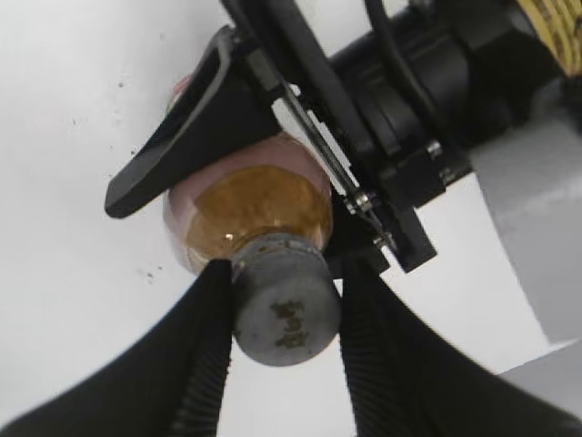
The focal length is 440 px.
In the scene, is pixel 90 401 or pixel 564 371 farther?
pixel 564 371

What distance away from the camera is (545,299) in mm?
108

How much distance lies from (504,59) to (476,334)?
42.5 cm

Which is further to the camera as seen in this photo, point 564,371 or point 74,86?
point 564,371

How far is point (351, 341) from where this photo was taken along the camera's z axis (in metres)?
0.10

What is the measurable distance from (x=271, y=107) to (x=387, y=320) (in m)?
0.08

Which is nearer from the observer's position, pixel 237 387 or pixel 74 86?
pixel 74 86

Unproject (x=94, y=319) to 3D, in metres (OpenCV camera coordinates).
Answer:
(-0.152, 0.089, 0.344)

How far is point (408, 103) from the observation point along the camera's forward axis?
0.13 metres

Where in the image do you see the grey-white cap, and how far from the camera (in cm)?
[284,312], 10.7 cm

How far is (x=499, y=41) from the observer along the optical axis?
0.414ft

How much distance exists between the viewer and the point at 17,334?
1.087 ft

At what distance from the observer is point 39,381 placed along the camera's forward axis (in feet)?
1.16

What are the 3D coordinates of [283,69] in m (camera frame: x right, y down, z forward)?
(-0.003, -0.042, 0.142)

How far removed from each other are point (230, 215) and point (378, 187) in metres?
0.05

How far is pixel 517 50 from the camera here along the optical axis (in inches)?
4.91

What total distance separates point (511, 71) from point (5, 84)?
270mm

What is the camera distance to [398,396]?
66 mm
